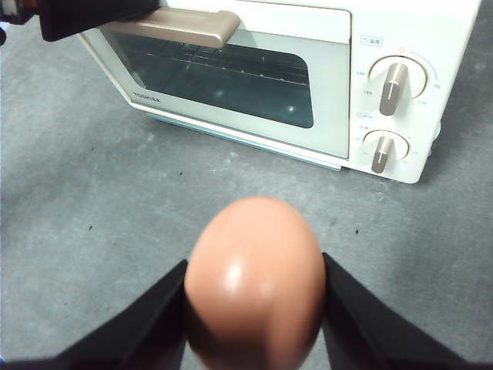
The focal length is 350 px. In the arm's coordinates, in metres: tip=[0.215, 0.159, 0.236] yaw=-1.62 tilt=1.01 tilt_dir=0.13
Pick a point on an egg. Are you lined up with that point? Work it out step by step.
Egg: at (254, 277)
Where the gripper would land, going straight down: (255, 267)
Gap right in the picture ~ 0.009 m
Gap up in the picture ~ -0.016 m
Picture right, in the arm's axes = (cos(yaw), sin(yaw)) = (cos(-1.62), sin(-1.62)) = (-0.049, -0.999)
Picture up, in the arm's axes = (-sin(yaw), cos(yaw)) = (0.999, -0.049)
Move = gap right * picture right + gap up * picture up = 0.009 * (-0.049, -0.999) + (-0.016) * (0.999, -0.049) = (-0.016, -0.008) m
Target = tip + move = (0.215, 0.159) + (-0.016, -0.008) = (0.199, 0.151) m
Distance to move = sqrt((-0.016)**2 + (-0.008)**2) = 0.018 m
Lined up (within 0.02 m)? 0.018 < 0.02, so yes
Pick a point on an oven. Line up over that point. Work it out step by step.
Oven: at (308, 77)
Where the gripper would land, going straight down: (255, 267)
Gap right in the picture ~ 0.025 m
Gap up in the picture ~ 0.182 m
Picture right, in the arm's axes = (cos(yaw), sin(yaw)) = (cos(-1.62), sin(-1.62)) = (-0.049, -0.999)
Picture up, in the arm's axes = (-sin(yaw), cos(yaw)) = (0.999, -0.049)
Move = gap right * picture right + gap up * picture up = 0.025 * (-0.049, -0.999) + 0.182 * (0.999, -0.049) = (0.181, -0.034) m
Target = tip + move = (0.215, 0.159) + (0.181, -0.034) = (0.396, 0.125) m
Distance to move = sqrt(0.181**2 + (-0.034)**2) = 0.184 m
Already lined up (within 0.02 m)? 0.184 >= 0.02, so no
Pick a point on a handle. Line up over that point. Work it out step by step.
Handle: at (178, 30)
Where the gripper would land, going straight down: (255, 267)
Gap right in the picture ~ -0.058 m
Gap up in the picture ~ 0.184 m
Picture right, in the arm's axes = (cos(yaw), sin(yaw)) = (cos(-1.62), sin(-1.62)) = (-0.049, -0.999)
Picture up, in the arm's axes = (-sin(yaw), cos(yaw)) = (0.999, -0.049)
Move = gap right * picture right + gap up * picture up = -0.058 * (-0.049, -0.999) + 0.184 * (0.999, -0.049) = (0.187, 0.049) m
Target = tip + move = (0.215, 0.159) + (0.187, 0.049) = (0.402, 0.208) m
Distance to move = sqrt(0.187**2 + 0.049**2) = 0.193 m
Already lined up (within 0.02 m)? 0.193 >= 0.02, so no
